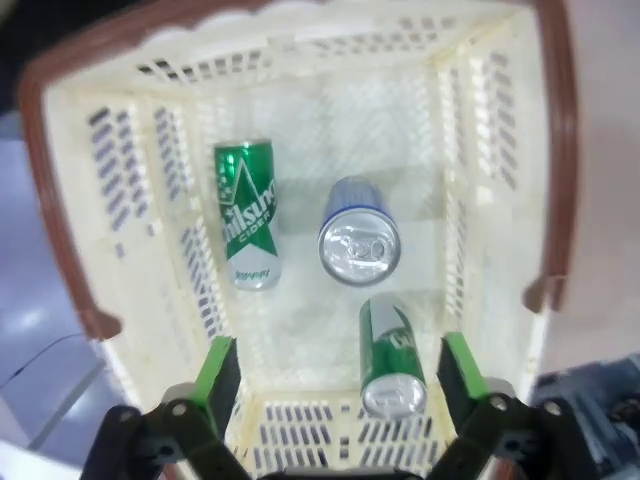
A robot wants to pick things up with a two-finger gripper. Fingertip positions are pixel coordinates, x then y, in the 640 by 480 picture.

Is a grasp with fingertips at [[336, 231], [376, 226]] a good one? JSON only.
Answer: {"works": false, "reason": "too_narrow"}

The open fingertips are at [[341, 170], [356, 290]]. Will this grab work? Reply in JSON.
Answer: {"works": true}

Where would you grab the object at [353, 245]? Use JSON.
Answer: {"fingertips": [[305, 239], [409, 226]]}

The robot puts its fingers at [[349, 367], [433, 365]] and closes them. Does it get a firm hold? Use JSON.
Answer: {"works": true}

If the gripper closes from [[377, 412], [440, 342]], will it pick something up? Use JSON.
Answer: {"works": true}

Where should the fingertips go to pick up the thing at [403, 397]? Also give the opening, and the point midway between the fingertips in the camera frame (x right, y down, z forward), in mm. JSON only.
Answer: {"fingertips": [[348, 380], [434, 365]], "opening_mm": 73, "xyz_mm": [60, 105, 284]}

